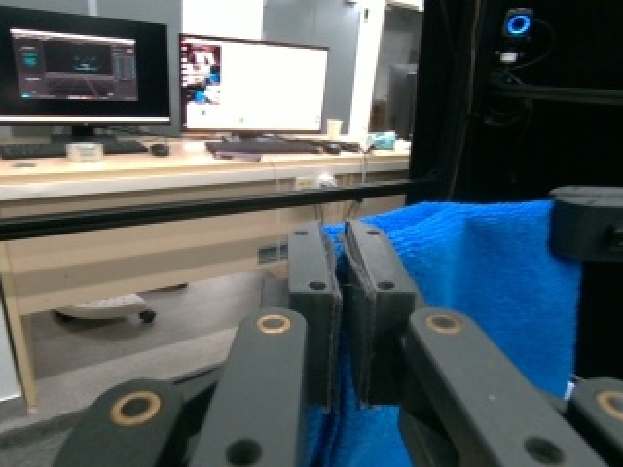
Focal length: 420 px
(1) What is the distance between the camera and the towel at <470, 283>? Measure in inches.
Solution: Approx. 6.6 in
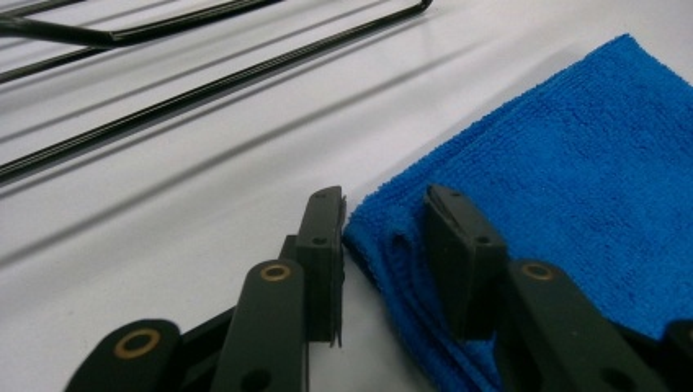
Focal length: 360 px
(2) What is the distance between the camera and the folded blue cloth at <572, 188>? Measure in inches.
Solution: Approx. 4.1 in
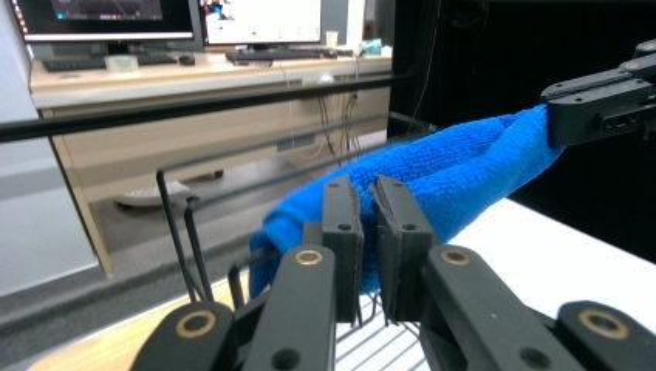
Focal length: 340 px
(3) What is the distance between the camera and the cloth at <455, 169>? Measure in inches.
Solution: Approx. 5.3 in
